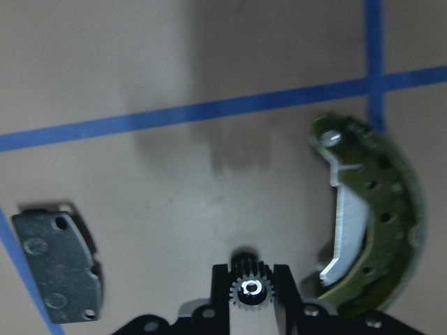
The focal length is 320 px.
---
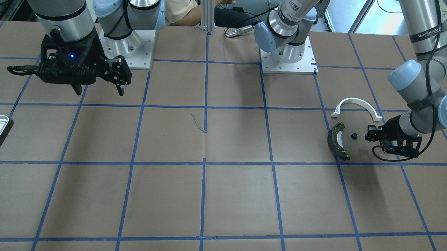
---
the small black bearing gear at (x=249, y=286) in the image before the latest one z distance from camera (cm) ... 14.4
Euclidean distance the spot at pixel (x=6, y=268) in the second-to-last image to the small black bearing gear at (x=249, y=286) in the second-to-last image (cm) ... 17.6
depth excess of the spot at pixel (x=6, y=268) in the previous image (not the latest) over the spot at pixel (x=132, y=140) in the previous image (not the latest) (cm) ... 3.0
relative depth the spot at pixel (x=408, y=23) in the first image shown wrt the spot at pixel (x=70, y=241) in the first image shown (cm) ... -3.0
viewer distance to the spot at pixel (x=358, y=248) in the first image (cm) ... 21.3
